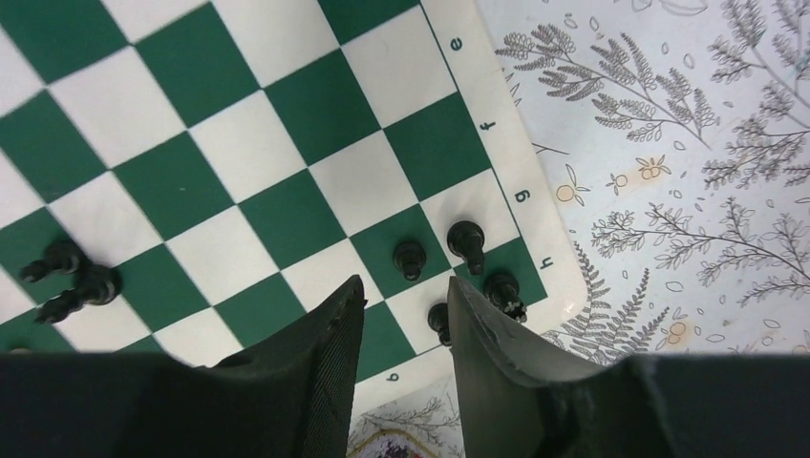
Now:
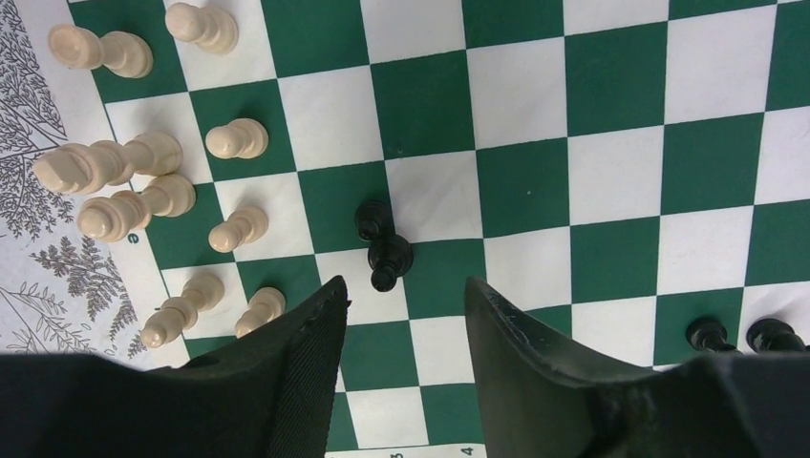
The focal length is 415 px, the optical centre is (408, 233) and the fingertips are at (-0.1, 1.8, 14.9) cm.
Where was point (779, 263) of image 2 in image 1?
[437, 171]
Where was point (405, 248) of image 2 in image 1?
[107, 273]
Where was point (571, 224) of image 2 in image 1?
[236, 202]
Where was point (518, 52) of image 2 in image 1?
[97, 72]
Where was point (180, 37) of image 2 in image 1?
out of view
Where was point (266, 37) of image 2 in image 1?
out of view
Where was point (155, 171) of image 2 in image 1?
out of view
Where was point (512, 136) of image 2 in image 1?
[137, 146]
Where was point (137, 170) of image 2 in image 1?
out of view
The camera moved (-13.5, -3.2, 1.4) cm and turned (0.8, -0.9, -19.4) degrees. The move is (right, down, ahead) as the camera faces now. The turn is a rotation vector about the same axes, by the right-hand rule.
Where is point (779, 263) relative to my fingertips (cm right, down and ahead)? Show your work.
Same point in image 1: (437, 171)
Lens distortion: small
With the camera's turn undone = (437, 171) rotated by (-0.8, 0.9, 19.4) degrees = (461, 191)
Disparity in x = 461 - 779 = -318 px
Pixels from centre = 461 - 408 = 53 px
Depth = (focal length · move right - pixels from centre · move ahead) / disparity = (415 · (-13.5) - 53 · 1.4) / (-318) = (-5602.5 - 74.2) / (-318) = -5676.7 / (-318) = 17.9 cm
Right of the camera ≈ 16.3 cm
Down from the camera ≈ 1.3 cm
From the fingertips = (right, down, depth) - fingertips = (16.3, 1.3, 17.9) - (-0.1, 1.8, 14.9) = (16.4, -0.5, 3.0) cm
Between the fingers? no
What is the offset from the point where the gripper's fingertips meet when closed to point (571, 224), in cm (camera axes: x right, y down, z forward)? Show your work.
Same point in image 1: (236, 202)
Lens distortion: small
With the camera's turn undone = (236, 202) rotated by (-0.8, 0.9, 19.4) degrees = (263, 154)
Disparity in x = 263 - 571 = -308 px
Pixels from centre = 263 - 408 = -145 px
Depth = (focal length · move right - pixels from centre · move ahead) / disparity = (415 · (-13.5) - (-145) · 1.4) / (-308) = (-5602.5 - (-203)) / (-308) = -5399.5 / (-308) = 17.5 cm
Right of the camera = (x - centre x) · depth / focal length = (571 - 408) · 17.5 / 415 = 6.9 cm
Down from the camera = (y - centre y) · depth / focal length = (224 - 233) · 17.5 / 415 = -0.4 cm
From the fingertips = (right, down, depth) - fingertips = (6.9, -0.4, 17.5) - (-0.1, 1.8, 14.9) = (7.0, -2.2, 2.6) cm
Between the fingers? no
